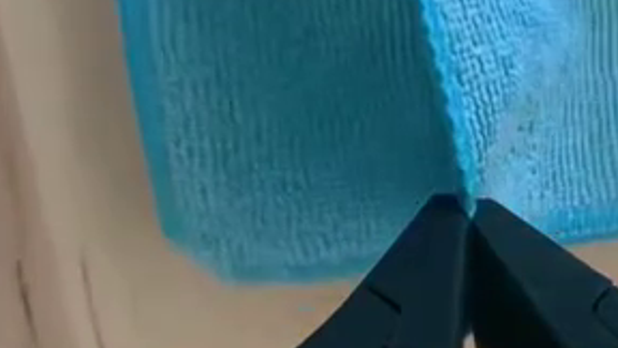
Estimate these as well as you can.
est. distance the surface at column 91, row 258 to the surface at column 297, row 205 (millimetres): 44
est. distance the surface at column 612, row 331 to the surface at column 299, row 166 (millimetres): 80
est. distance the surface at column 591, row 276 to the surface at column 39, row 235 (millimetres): 111
